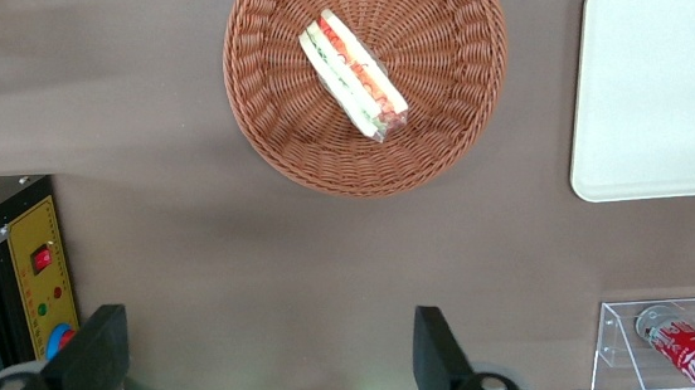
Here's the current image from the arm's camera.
From this photo, how wide is the triangular sandwich in meters?
Answer:
0.053
Tell me how far into the scene the flat beige tray sits, measured from the camera. In meters, please.
Answer:
0.567
Find the depth of the triangular sandwich. In meters, please.
Answer:
0.474
What is the true 3D distance from the round reddish-brown wicker basket at [283, 127] to the yellow panel at [37, 271] in meters?
Answer:
0.329
